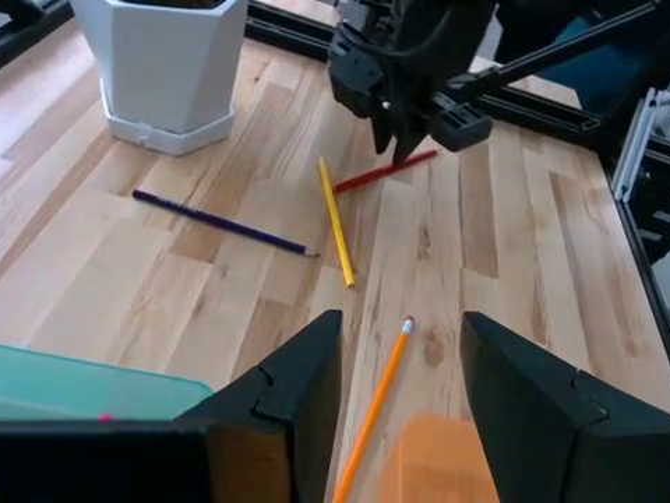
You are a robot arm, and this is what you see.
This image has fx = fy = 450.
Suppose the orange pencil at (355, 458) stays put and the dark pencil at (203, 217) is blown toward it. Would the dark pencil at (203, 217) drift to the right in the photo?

yes

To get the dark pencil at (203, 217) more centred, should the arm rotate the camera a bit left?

yes

